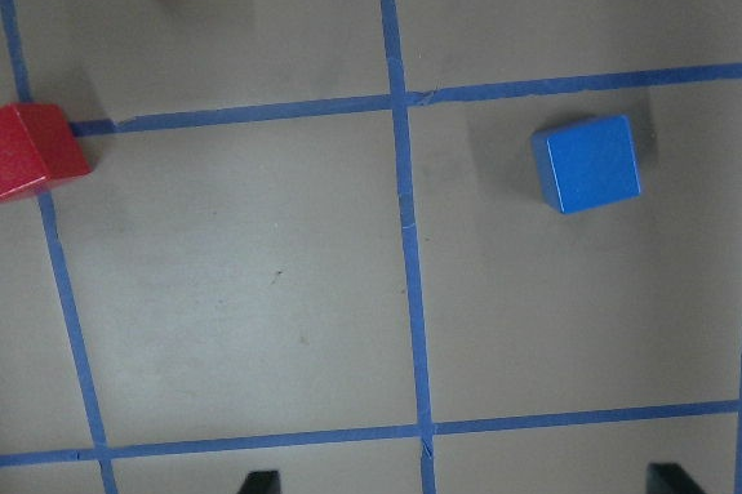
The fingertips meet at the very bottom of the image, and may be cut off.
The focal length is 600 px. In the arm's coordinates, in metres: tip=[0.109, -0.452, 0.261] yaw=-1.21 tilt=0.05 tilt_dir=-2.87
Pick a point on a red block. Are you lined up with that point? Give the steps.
Red block: pixel (41, 155)
Spot straight below the gripper: (435, 284)
Error right in the image ≈ -0.235 m
Error up in the image ≈ 0.093 m
Image right, in the arm's axes = (cos(yaw), sin(yaw)) = (cos(-1.21), sin(-1.21)) = (0.353, -0.936)
Image up, in the arm's axes = (-sin(yaw), cos(yaw)) = (0.936, 0.353)
Move = error right · image right + error up · image up = -0.235 · (0.353, -0.936) + 0.093 · (0.936, 0.353) = (0.004, 0.253) m
Goal = tip + move = (0.109, -0.452) + (0.004, 0.253) = (0.113, -0.199) m
Length of the move = √(0.004² + 0.253²) = 0.253 m
Lined up (within 0.02 m)? 0.253 ≥ 0.02, so no
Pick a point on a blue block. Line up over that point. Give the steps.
Blue block: pixel (586, 160)
Spot straight below the gripper: (435, 284)
Error right in the image ≈ 0.088 m
Error up in the image ≈ 0.084 m
Image right, in the arm's axes = (cos(yaw), sin(yaw)) = (cos(-1.21), sin(-1.21)) = (0.353, -0.936)
Image up, in the arm's axes = (-sin(yaw), cos(yaw)) = (0.936, 0.353)
Move = error right · image right + error up · image up = 0.088 · (0.353, -0.936) + 0.084 · (0.936, 0.353) = (0.110, -0.053) m
Goal = tip + move = (0.109, -0.452) + (0.110, -0.053) = (0.219, -0.505) m
Length of the move = √(0.110² + (-0.053)²) = 0.122 m
Lined up already (within 0.02 m)? 0.122 ≥ 0.02, so no
